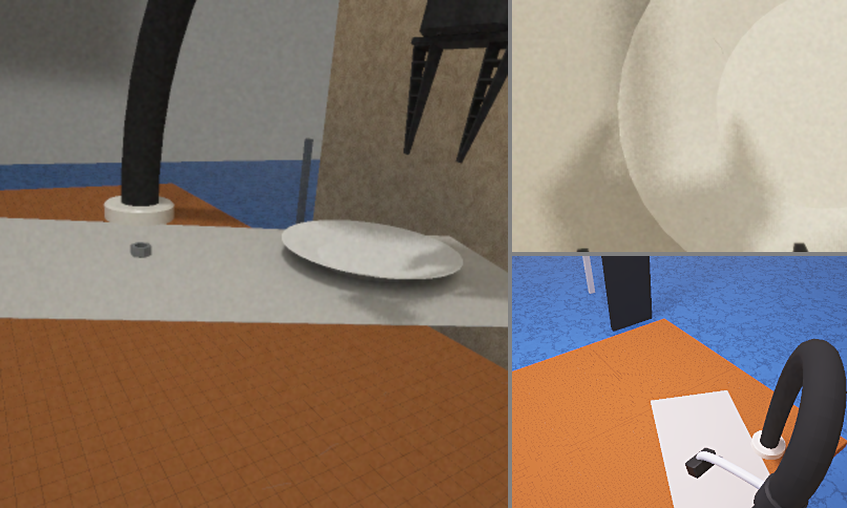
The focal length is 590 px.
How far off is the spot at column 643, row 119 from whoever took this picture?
9.9in.
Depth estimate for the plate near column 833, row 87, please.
10.1in.
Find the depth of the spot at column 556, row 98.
10.5in.
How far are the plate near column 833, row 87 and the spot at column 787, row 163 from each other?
1.7in.
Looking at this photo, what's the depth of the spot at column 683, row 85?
9.9in.
